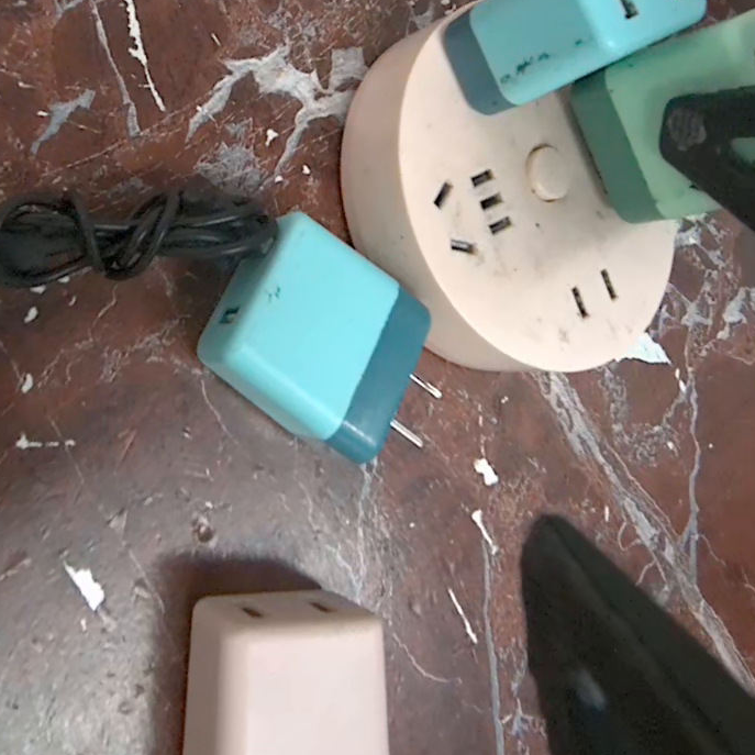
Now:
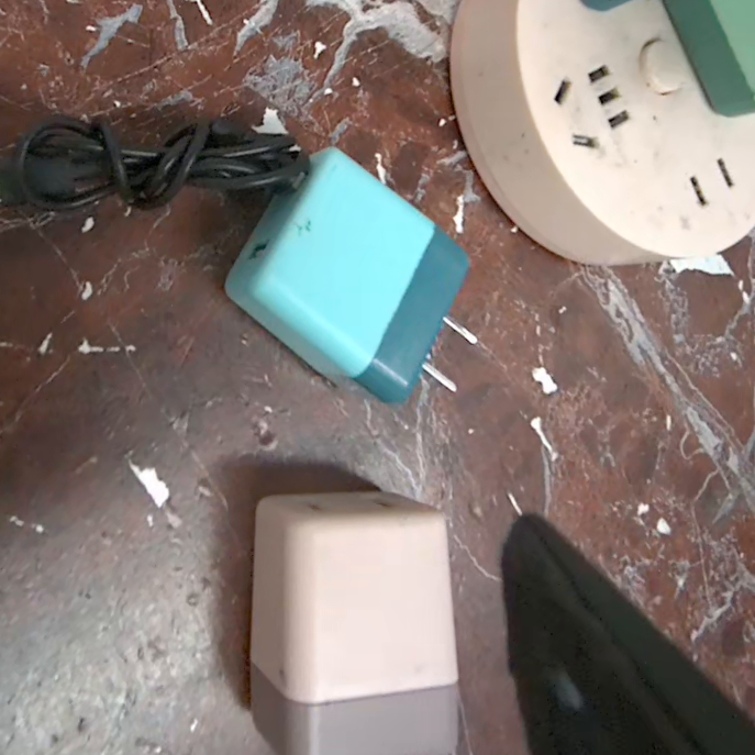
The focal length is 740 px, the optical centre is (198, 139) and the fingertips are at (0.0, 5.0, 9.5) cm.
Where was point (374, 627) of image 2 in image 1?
[306, 742]
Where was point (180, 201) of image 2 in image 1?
[138, 282]
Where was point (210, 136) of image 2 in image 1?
[181, 205]
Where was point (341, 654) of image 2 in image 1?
out of view
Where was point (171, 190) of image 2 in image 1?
[145, 260]
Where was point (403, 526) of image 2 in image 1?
[339, 633]
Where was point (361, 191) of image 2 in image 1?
[328, 255]
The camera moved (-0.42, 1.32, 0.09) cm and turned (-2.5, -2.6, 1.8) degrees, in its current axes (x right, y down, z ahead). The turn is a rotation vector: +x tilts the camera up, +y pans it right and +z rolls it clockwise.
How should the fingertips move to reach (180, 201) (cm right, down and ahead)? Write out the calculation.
Same point in image 1: (138, 282)
Lens distortion: small, but non-square pixels can throw off triangulation
Depth ~ 18.7 cm
Right of the camera = (x - centre x) * depth / focal length = (180 - 198) * 18.7 / 740 = -0.5 cm
Down from the camera = (y - centre y) * depth / focal length = (201 - 139) * 18.7 / 740 = 1.6 cm
Offset = (right, down, depth) - fingertips = (-0.5, 1.6, 18.7) - (0.0, 5.0, 9.5) = (-0.5, -3.4, 9.2) cm
Would the fingertips close on that exact spot? no
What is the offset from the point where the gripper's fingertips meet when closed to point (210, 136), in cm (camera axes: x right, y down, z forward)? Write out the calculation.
Same point in image 1: (181, 205)
Lens distortion: small, but non-square pixels can throw off triangulation
Depth ~ 17.3 cm
Right of the camera = (x - centre x) * depth / focal length = (210 - 198) * 17.3 / 740 = 0.3 cm
Down from the camera = (y - centre y) * depth / focal length = (136 - 139) * 17.3 / 740 = -0.1 cm
Offset = (right, down, depth) - fingertips = (0.3, -0.1, 17.3) - (0.0, 5.0, 9.5) = (0.3, -5.1, 7.8) cm
Would the fingertips close on that exact spot? no
